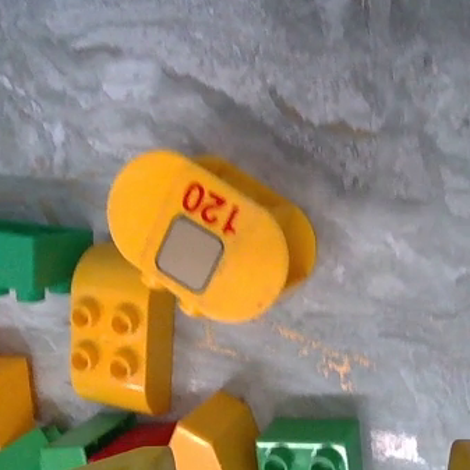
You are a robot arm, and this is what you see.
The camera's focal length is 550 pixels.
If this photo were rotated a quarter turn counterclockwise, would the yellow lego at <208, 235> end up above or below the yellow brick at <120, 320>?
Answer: above
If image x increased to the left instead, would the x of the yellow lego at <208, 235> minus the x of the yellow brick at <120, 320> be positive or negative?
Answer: negative
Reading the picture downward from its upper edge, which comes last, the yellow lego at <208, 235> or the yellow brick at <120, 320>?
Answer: the yellow brick
